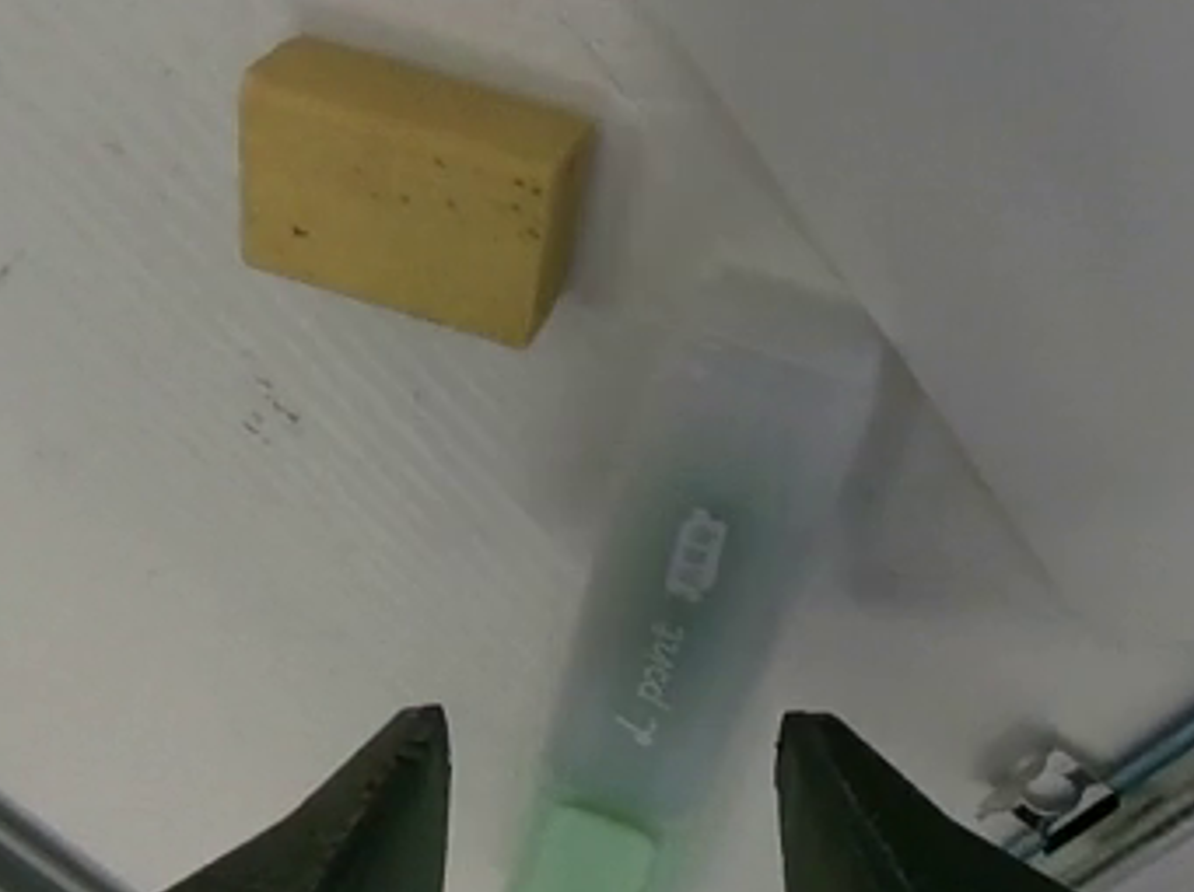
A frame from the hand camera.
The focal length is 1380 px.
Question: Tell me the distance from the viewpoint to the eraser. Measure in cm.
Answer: 13.2 centimeters.

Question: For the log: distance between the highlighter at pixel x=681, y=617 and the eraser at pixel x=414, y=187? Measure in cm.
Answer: 5.6 centimeters.

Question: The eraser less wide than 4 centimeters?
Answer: Yes.

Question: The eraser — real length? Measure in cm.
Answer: 3.4 centimeters.

